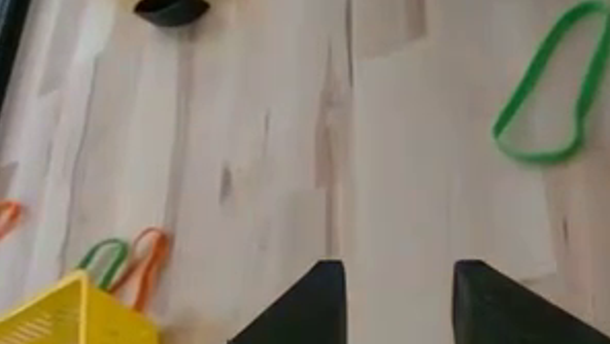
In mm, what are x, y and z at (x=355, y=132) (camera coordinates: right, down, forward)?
(25, -19, 326)

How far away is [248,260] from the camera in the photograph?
0.34 metres

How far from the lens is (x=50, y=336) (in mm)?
356

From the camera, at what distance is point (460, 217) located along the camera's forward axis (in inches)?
10.69

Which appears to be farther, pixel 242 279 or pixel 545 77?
pixel 242 279

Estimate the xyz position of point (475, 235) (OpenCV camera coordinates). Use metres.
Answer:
(0.068, 0.026, 0.265)

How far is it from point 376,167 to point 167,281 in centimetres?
13.8

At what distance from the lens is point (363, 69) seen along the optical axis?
13.31 inches

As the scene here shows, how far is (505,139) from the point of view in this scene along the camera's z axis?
27.2cm

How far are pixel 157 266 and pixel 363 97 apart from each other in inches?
5.97

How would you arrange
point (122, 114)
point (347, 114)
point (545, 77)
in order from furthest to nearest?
point (122, 114)
point (347, 114)
point (545, 77)

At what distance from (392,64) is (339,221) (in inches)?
3.23

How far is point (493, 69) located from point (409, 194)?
0.218ft

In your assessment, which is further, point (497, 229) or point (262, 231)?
point (262, 231)

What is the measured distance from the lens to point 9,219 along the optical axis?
0.50 metres

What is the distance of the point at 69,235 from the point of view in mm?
447

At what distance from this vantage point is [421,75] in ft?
1.03

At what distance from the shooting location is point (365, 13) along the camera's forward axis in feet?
1.16

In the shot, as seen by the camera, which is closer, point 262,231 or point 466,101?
point 466,101

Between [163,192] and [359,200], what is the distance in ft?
0.47

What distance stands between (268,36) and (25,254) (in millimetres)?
233

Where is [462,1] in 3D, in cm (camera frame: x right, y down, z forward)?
(7.6, -8.2, 31.5)

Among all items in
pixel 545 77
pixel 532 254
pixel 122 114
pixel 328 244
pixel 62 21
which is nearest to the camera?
pixel 532 254
